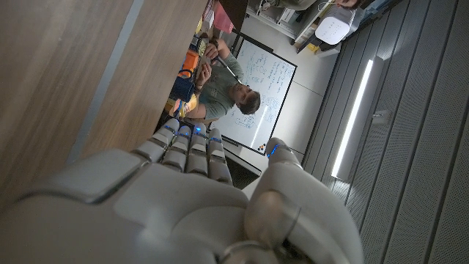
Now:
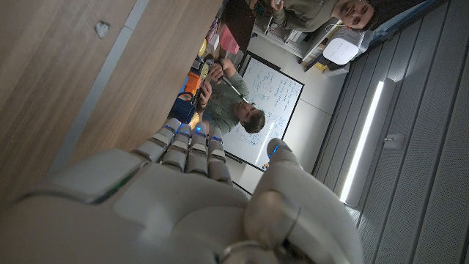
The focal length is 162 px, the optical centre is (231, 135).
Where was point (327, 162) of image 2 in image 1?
[320, 141]
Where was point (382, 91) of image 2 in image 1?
[372, 69]
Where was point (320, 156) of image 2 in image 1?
[313, 136]
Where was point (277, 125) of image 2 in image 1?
[271, 107]
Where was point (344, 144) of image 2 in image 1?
[335, 123]
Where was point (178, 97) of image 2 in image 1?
[177, 75]
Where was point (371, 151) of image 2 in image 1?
[360, 128]
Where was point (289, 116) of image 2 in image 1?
[282, 98]
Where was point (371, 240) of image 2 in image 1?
[359, 208]
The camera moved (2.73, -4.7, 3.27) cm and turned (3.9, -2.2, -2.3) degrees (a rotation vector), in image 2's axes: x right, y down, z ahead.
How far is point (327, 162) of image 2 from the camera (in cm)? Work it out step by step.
In image 1: (320, 141)
Lens distortion: small
With the camera's turn undone = (320, 141) rotated by (-3.9, 2.2, 2.3) degrees = (328, 156)
Shift in y = 156 − 162 = -6 px, too small to triangulate
Estimated depth ≈ 210.4 cm
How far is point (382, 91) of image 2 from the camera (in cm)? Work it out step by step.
In image 1: (372, 69)
Lens distortion: small, but non-square pixels can throw off triangulation
Estimated depth ≈ 159.0 cm
